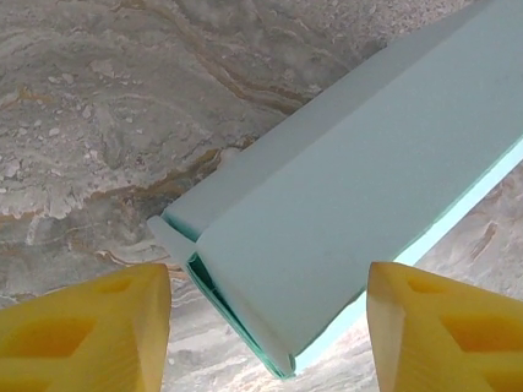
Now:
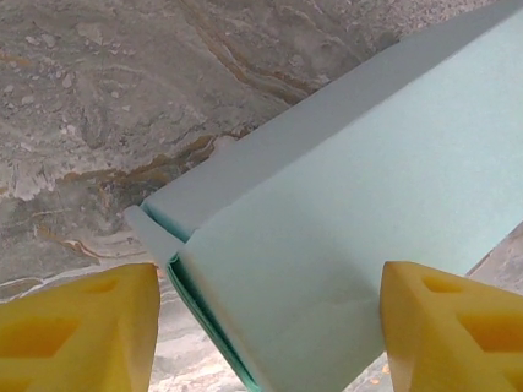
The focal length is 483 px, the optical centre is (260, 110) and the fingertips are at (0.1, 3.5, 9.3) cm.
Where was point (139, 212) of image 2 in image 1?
[159, 221]
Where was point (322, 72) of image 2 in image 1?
[313, 83]
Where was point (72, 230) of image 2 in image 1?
[101, 242]
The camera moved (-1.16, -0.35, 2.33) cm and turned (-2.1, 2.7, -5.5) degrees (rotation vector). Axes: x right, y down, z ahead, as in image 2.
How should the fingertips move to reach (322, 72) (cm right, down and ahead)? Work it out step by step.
Same point in image 1: (313, 83)
Lens distortion: small
Without the rotation = (313, 83) rotated by (2.1, -2.7, 5.5) degrees = (293, 69)
Shift in x = 293 - 322 = -29 px
Pixels from centre = 293 - 260 = 33 px
Depth = (focal length * move right - pixels from centre * move ahead) / shift = (483 * (-1.16) - 33 * 2.33) / (-29) = (-560.28 - 76.89) / (-29) = -637.17 / (-29) = 22.0 cm
Right of the camera = (x - centre x) * depth / focal length = (322 - 260) * 22.0 / 483 = 2.8 cm
Down from the camera = (y - centre y) * depth / focal length = (72 - 110) * 22.0 / 483 = -1.7 cm
Offset = (right, down, depth) - fingertips = (2.8, -1.7, 22.0) - (0.1, 3.5, 9.3) = (2.7, -5.2, 12.7) cm
Would closing now pinch that exact spot? no
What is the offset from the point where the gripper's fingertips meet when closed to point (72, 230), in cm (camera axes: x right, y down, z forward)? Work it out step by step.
Same point in image 1: (101, 242)
Lens distortion: small
Without the rotation = (101, 242) rotated by (2.1, -2.7, 5.5) degrees = (66, 208)
Shift in y = 208 - 230 = -22 px
Pixels from centre = 208 - 110 = 98 px
Depth = (focal length * move down - pixels from centre * move ahead) / shift = (483 * (-0.35) - 98 * 2.33) / (-22) = (-169.05 - 228.34) / (-22) = -397.39 / (-22) = 18.1 cm
Right of the camera = (x - centre x) * depth / focal length = (72 - 260) * 18.1 / 483 = -7.0 cm
Down from the camera = (y - centre y) * depth / focal length = (230 - 110) * 18.1 / 483 = 4.5 cm
Offset = (right, down, depth) - fingertips = (-7.0, 4.5, 18.1) - (0.1, 3.5, 9.3) = (-7.1, 1.0, 8.8) cm
Would closing now pinch that exact spot? no
